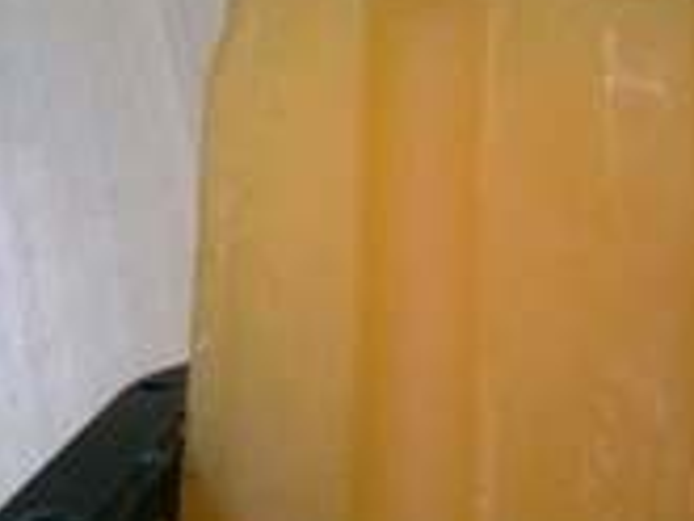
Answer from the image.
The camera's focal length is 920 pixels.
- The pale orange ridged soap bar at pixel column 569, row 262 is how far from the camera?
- About 72 mm
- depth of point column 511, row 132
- About 75 mm
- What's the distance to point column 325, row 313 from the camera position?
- About 76 mm
